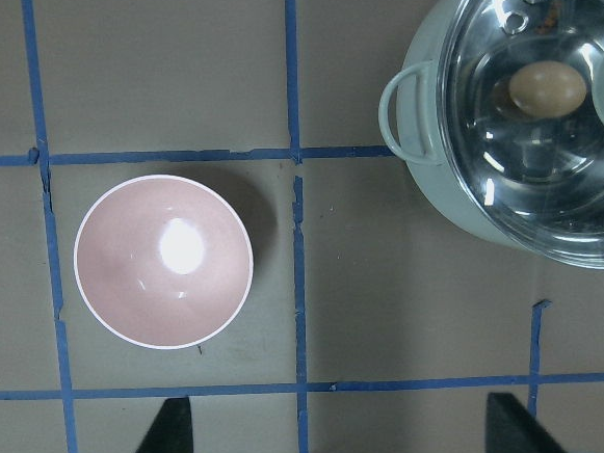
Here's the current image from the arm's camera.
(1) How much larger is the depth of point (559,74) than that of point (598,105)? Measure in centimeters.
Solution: With point (598,105) set to zero depth, point (559,74) sits at 4.5 cm.
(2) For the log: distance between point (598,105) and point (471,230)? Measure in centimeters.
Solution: The 3D distance between point (598,105) and point (471,230) comes to 13.5 cm.
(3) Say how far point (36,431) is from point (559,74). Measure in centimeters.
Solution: The Euclidean distance from point (36,431) to point (559,74) measures 56.9 cm.
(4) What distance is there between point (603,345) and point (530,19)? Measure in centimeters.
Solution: The Euclidean distance from point (603,345) to point (530,19) measures 33.8 cm.
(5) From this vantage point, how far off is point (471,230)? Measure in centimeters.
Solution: Seen from the camera, point (471,230) lies at a depth of 36.9 cm.
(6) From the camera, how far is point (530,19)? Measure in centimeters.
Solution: From the lens, point (530,19) is about 35.6 cm away.
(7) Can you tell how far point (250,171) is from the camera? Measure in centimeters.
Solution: Point (250,171) appears at a camera distance of 46.2 cm.
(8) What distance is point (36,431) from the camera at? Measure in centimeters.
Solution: Point (36,431) appears at a camera distance of 49.5 cm.
